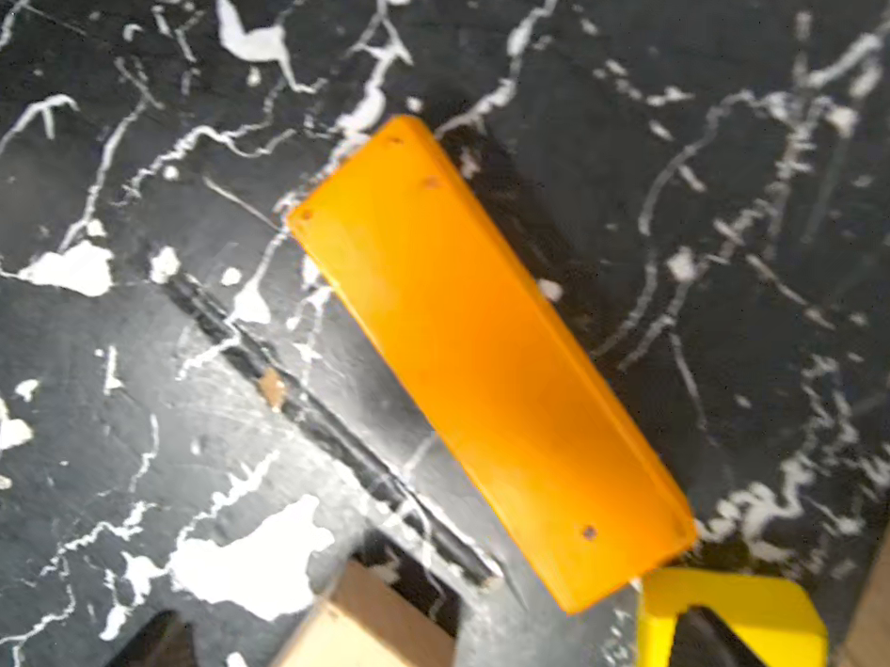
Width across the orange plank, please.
2.9 centimeters.
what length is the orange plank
8.5 centimeters.
